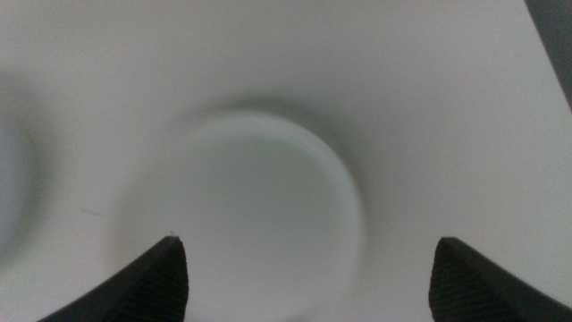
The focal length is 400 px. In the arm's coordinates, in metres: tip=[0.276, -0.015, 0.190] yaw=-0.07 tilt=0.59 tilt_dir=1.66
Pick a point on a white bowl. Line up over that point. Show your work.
White bowl: pixel (250, 206)
Where the gripper would land: (321, 265)
Offset right in the image ≈ -0.054 m
Offset up in the image ≈ 0.044 m
Image right, in the arm's axes = (cos(yaw), sin(yaw)) = (cos(-0.07), sin(-0.07)) = (0.998, -0.070)
Image up, in the arm's axes = (-sin(yaw), cos(yaw)) = (0.070, 0.998)
Move = offset right · image right + offset up · image up = -0.054 · (0.998, -0.070) + 0.044 · (0.070, 0.998) = (-0.051, 0.048) m
New position = tip + move = (0.276, -0.015) + (-0.051, 0.048) = (0.225, 0.033) m
Distance to move = √((-0.051)² + 0.048²) = 0.070 m
Lined up already (within 0.02 m)? 0.070 ≥ 0.02, so no
